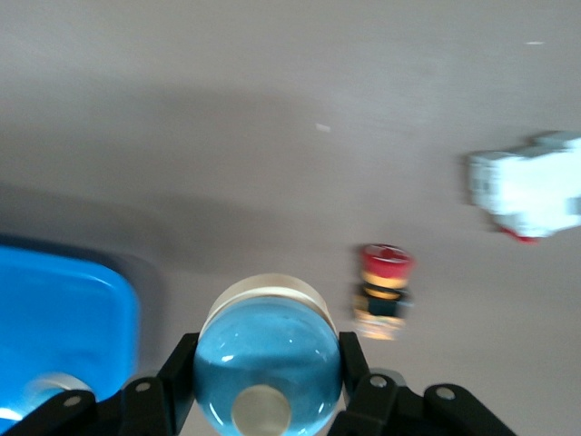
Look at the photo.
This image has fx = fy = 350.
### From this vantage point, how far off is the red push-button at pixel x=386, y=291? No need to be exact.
about 11 inches

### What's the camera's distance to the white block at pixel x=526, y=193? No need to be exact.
about 10 inches

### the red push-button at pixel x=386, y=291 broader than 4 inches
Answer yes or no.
no

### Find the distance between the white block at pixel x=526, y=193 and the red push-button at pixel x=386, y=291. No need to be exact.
about 5 inches

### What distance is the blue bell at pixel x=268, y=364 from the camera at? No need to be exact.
about 5 inches

